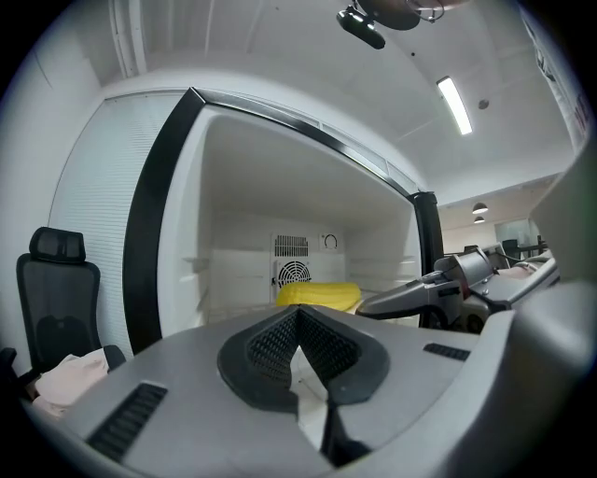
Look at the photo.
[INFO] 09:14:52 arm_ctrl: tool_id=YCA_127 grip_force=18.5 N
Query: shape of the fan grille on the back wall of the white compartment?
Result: round
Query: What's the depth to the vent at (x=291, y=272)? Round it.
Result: Roughly 31 centimetres.
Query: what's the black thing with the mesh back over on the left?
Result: It's an office chair with a headrest.
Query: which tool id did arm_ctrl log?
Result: YCA_127
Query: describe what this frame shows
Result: A wide-angle view over a grey gripper facing an open white compartment with a yellow item inside, in an office-like room.
